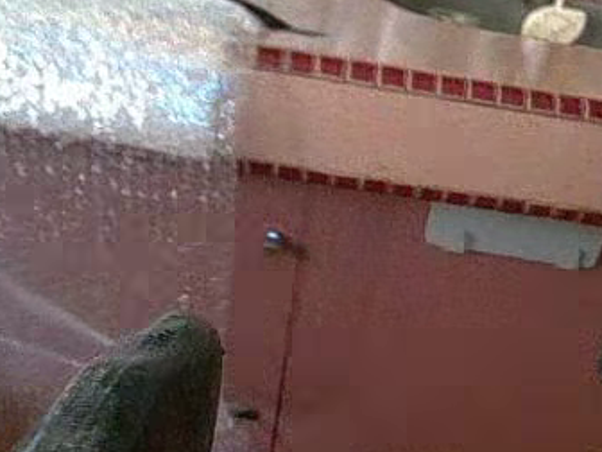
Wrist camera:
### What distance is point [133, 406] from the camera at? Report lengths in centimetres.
7.2 centimetres

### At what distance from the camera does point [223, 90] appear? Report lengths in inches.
17.5 inches

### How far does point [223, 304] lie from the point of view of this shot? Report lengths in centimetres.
51.1 centimetres

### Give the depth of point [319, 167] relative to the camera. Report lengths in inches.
19.3 inches

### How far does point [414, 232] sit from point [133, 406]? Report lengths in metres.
0.508 metres

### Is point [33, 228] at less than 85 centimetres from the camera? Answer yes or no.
yes

